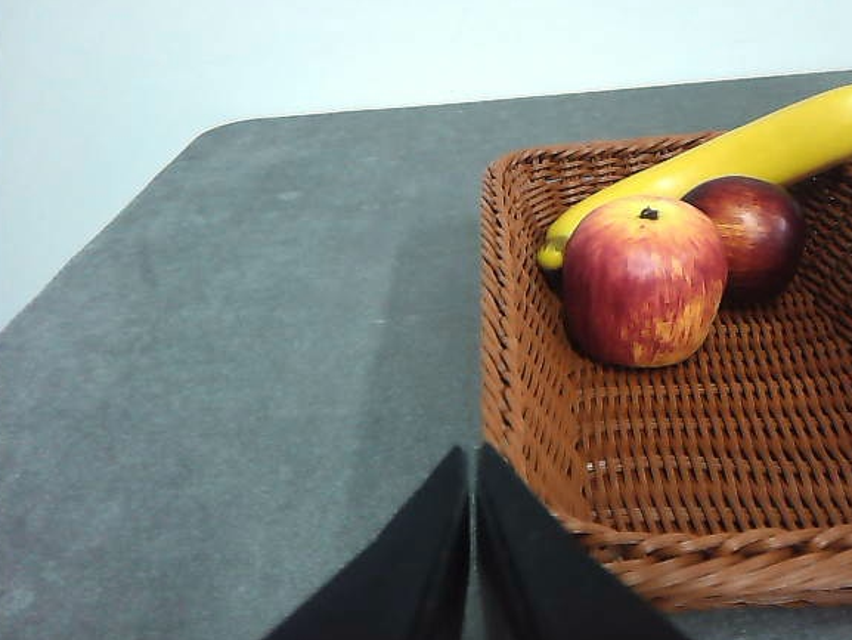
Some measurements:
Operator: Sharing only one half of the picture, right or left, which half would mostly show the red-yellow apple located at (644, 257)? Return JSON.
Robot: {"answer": "right"}
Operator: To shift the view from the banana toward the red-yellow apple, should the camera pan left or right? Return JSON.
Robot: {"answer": "left"}
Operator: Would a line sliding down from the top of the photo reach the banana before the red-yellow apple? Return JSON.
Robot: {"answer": "yes"}
